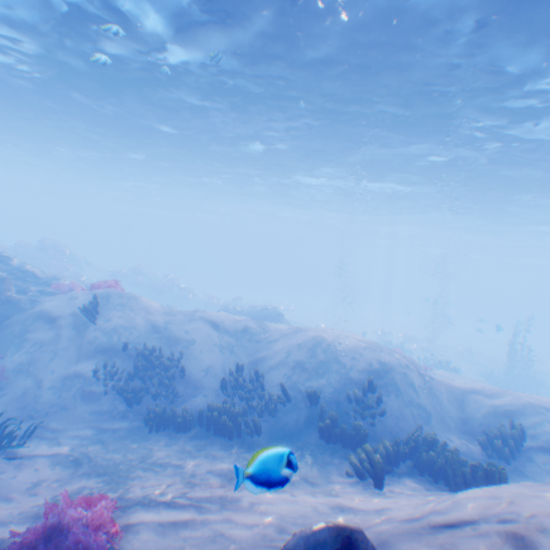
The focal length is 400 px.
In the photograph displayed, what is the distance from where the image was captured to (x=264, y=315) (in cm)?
2508

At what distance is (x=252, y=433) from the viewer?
419 inches

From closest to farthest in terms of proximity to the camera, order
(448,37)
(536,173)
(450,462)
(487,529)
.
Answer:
(487,529) < (450,462) < (448,37) < (536,173)

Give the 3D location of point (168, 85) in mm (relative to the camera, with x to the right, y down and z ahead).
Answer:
(-4990, -8880, 17798)

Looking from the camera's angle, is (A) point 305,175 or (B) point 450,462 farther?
(A) point 305,175

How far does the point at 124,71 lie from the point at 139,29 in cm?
405

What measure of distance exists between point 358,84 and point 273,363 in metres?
11.1

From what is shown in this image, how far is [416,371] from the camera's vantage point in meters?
12.8

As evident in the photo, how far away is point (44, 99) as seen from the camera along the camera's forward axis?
21.7 metres

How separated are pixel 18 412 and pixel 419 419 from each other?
11.0m

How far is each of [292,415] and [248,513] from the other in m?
4.52

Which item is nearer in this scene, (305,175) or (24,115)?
(24,115)

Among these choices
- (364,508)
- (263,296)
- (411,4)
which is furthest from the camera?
(263,296)

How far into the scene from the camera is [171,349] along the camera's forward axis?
13.6 metres

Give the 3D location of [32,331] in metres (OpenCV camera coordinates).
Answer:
(-8.37, 1.92, 13.45)

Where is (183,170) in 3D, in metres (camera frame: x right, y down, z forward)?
(-8.71, -10.01, 36.93)

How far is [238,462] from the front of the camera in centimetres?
892

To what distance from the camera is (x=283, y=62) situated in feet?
47.8

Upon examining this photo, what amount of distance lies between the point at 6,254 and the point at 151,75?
1037 cm

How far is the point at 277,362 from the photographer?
42.5ft

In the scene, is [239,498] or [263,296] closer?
[239,498]

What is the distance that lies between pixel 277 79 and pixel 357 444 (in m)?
13.5

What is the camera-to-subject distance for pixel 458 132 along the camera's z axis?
64.1 ft
